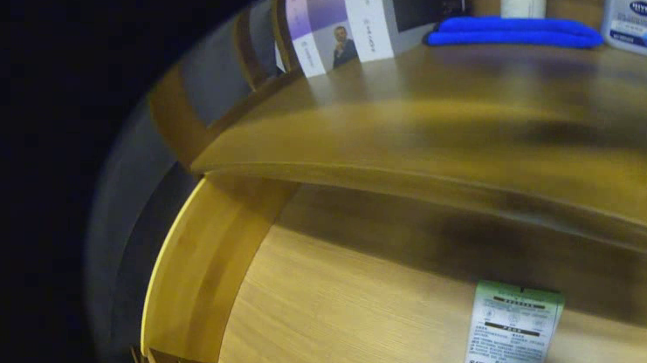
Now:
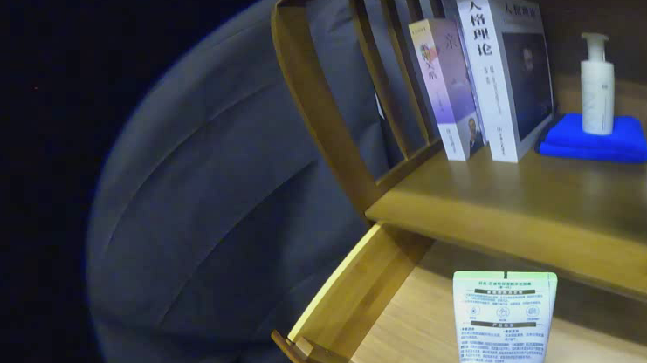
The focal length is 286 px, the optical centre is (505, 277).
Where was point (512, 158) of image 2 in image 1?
[385, 53]
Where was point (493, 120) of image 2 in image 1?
[359, 13]
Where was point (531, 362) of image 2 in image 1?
moved
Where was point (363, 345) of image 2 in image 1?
[224, 345]
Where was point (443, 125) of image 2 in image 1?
[299, 39]
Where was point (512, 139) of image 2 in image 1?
[385, 30]
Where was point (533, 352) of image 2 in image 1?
moved
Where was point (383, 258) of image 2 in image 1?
[218, 222]
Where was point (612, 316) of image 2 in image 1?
[553, 273]
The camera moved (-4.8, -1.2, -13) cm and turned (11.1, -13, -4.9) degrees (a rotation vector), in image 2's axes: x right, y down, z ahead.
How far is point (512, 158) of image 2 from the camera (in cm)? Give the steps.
In image 1: (385, 53)
Lens distortion: too large to triangulate
Depth by eye ≈ 32.2 cm
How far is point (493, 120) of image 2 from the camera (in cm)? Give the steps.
In image 1: (359, 13)
Lens distortion: too large to triangulate
Depth by eye ≈ 27.9 cm
